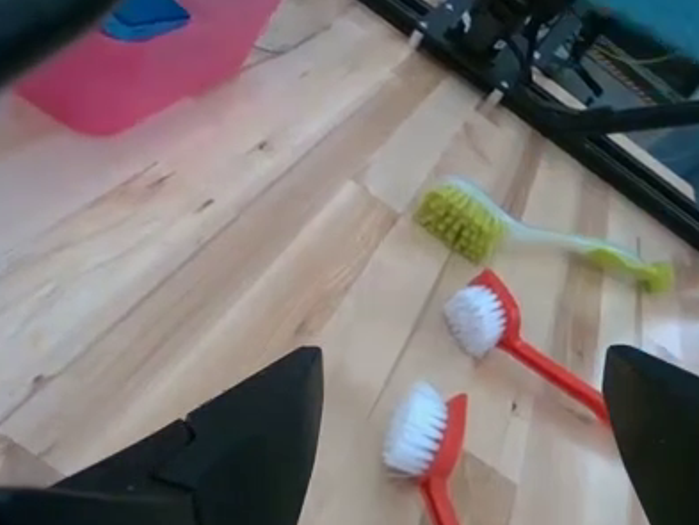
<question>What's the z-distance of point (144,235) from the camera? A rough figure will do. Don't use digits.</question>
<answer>Twelve inches</answer>
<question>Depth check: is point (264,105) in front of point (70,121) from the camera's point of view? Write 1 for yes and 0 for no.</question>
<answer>0</answer>
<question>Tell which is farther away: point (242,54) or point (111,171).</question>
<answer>Point (242,54)</answer>
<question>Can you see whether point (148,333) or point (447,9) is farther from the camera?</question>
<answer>Point (447,9)</answer>
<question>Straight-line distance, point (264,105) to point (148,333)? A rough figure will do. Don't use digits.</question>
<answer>Nine inches</answer>
